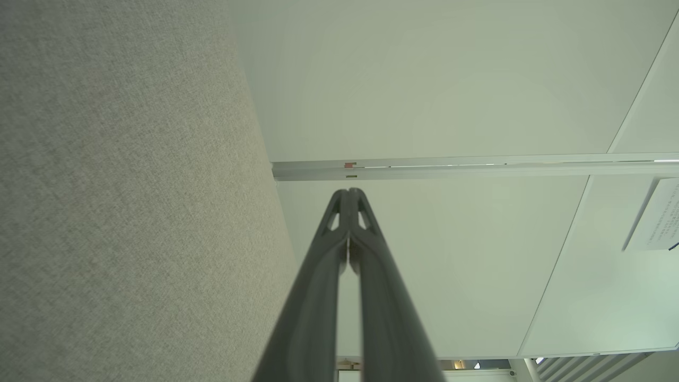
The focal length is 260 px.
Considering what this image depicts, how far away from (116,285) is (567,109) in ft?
2.885

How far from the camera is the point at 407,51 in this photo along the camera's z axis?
599mm

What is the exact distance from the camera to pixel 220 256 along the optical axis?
26.3 cm

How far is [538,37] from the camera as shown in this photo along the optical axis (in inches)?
21.72

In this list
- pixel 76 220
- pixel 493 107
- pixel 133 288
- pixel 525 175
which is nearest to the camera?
pixel 76 220

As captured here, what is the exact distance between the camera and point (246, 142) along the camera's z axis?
0.331 metres

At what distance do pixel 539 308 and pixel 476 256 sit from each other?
1.290 feet

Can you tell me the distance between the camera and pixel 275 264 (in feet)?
1.404

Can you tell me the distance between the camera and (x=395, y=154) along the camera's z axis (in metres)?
0.744

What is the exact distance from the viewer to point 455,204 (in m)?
0.799

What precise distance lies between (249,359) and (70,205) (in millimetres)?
289

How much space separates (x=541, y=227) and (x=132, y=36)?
1048mm

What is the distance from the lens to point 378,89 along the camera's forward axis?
0.653 m

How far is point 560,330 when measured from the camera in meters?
1.010

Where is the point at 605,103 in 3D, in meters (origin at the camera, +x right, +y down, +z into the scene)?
(0.669, -0.198, 0.614)

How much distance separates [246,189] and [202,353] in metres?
0.176

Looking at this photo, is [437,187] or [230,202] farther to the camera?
[437,187]

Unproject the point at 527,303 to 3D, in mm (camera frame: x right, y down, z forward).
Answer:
(722, 466, 963)

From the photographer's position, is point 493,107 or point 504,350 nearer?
point 493,107

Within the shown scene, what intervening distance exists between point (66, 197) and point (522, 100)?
0.802 metres

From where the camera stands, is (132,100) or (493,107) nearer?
(132,100)

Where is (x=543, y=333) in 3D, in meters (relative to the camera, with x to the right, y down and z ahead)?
(0.850, 0.629, 1.025)

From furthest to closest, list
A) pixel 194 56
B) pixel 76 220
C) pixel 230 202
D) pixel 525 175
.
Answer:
1. pixel 525 175
2. pixel 230 202
3. pixel 194 56
4. pixel 76 220
